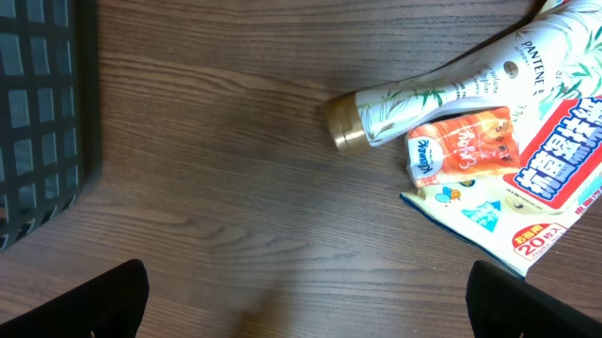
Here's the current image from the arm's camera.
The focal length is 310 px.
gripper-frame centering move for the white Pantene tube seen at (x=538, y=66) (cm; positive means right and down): (15.6, -4.6)
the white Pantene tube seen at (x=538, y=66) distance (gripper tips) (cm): 21.4
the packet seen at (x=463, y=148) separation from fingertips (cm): 19.3
